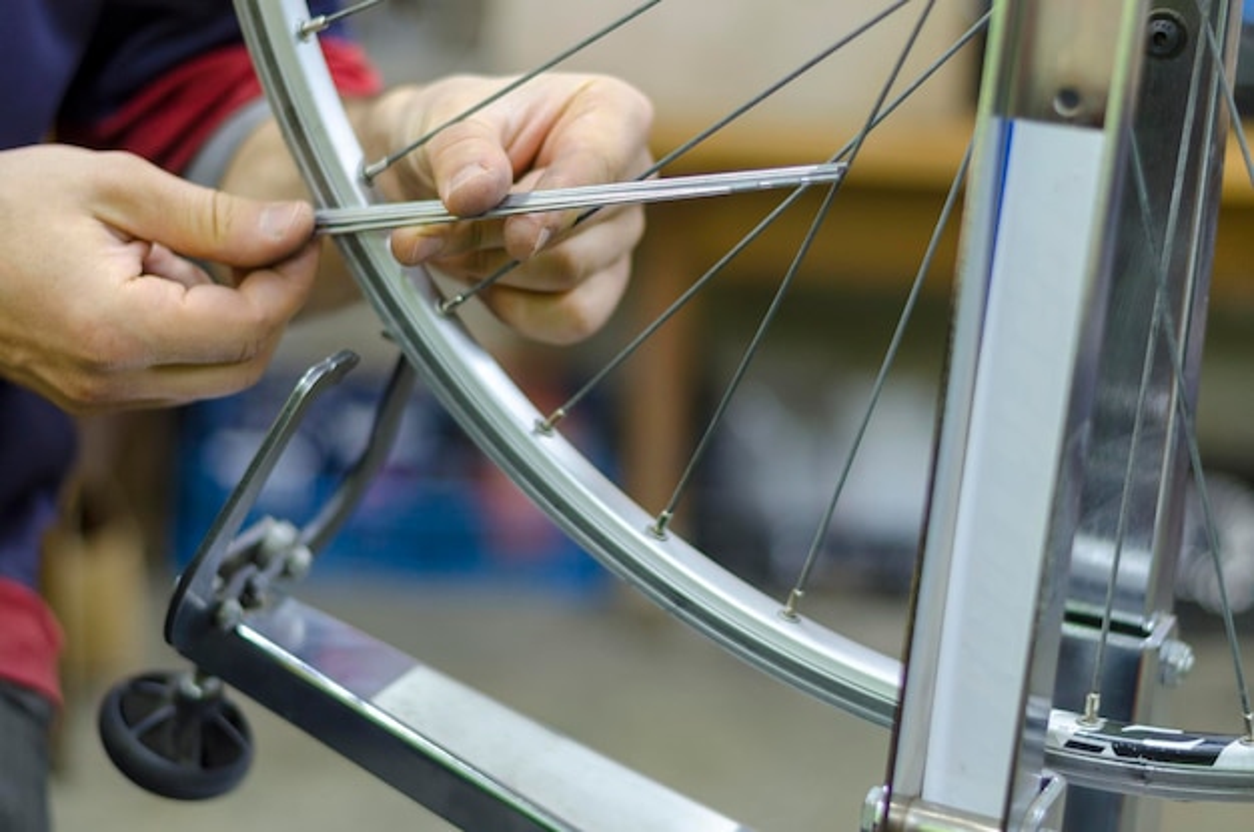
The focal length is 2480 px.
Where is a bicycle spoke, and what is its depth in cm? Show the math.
Pixel: (878, 381)
Edges: (790, 614), (970, 149)
Apparent span = √((970 - 790)² + (614 - 149)²) = 499 px
Real span ≈ 17.0 cm
Depth = focal length × real span / apparent span = 2480 × 17.0 / 499 = 84.5 cm
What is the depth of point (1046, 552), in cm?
67.4
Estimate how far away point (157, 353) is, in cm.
85.5
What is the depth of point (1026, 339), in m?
0.672
